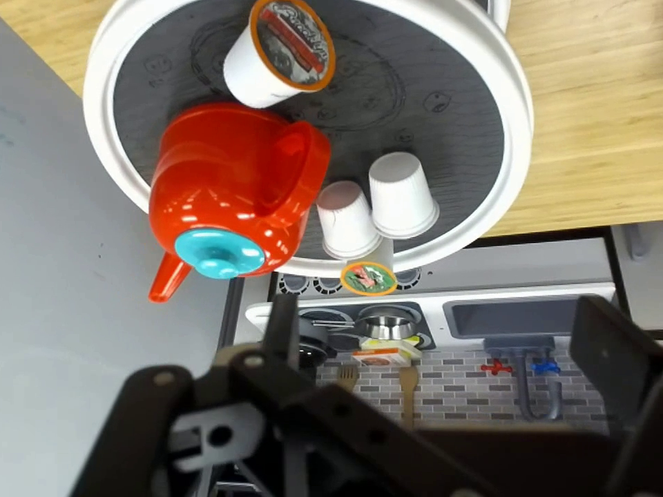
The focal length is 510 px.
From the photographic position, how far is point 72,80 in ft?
1.81

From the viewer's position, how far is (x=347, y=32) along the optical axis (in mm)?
269

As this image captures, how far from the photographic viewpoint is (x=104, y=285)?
42.58 inches

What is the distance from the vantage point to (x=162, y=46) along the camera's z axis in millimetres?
290

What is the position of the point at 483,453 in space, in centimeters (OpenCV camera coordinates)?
(2.7, 3.6, 8.9)

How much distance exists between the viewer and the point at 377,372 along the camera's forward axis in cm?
128.5

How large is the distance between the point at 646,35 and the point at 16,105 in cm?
104.3

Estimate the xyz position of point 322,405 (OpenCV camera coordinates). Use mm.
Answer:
(-2, 29, 92)

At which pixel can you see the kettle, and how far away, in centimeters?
(227, 186), 29.6 centimeters

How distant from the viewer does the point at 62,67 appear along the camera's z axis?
1.766 feet

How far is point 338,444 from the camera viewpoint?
84 millimetres

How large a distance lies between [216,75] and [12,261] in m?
0.83

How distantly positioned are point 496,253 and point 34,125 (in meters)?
0.93

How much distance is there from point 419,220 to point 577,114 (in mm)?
286

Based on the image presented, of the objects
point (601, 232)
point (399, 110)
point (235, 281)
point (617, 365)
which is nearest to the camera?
point (617, 365)

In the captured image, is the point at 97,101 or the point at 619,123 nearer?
the point at 97,101

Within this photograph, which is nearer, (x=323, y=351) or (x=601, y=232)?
(x=601, y=232)

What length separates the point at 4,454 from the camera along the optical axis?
2.887 ft
